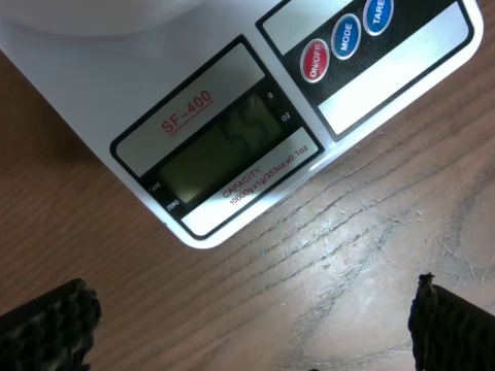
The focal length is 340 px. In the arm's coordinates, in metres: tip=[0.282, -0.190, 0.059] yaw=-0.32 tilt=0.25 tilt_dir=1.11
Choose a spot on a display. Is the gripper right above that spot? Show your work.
Display: at (237, 139)
Spot straight below the gripper: (249, 224)
Offset right in the picture ≈ -0.006 m
Offset up in the picture ≈ 0.042 m
Picture right, in the arm's axes = (cos(yaw), sin(yaw)) = (cos(-0.32), sin(-0.32)) = (0.949, -0.315)
Picture up, in the arm's axes = (-sin(yaw), cos(yaw)) = (0.315, 0.949)
Move = offset right × picture right + offset up × picture up = -0.006 × (0.949, -0.315) + 0.042 × (0.315, 0.949) = (0.008, 0.042) m
Goal = tip + move = (0.282, -0.190) + (0.008, 0.042) = (0.290, -0.148) m
Length of the move = √(0.008² + 0.042²) = 0.043 m
Lined up (within 0.02 m)? 0.043 ≥ 0.02, so no
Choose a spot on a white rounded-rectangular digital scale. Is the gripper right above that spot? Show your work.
White rounded-rectangular digital scale: at (217, 102)
Spot straight below the gripper: (249, 224)
Offset right in the picture ≈ -0.013 m
Offset up in the picture ≈ 0.057 m
Picture right, in the arm's axes = (cos(yaw), sin(yaw)) = (cos(-0.32), sin(-0.32)) = (0.949, -0.315)
Picture up, in the arm's axes = (-sin(yaw), cos(yaw)) = (0.315, 0.949)
Move = offset right × picture right + offset up × picture up = -0.013 × (0.949, -0.315) + 0.057 × (0.315, 0.949) = (0.006, 0.058) m
Goal = tip + move = (0.282, -0.190) + (0.006, 0.058) = (0.288, -0.132) m
Length of the move = √(0.006² + 0.058²) = 0.058 m
Lined up (within 0.02 m)? 0.058 ≥ 0.02, so no
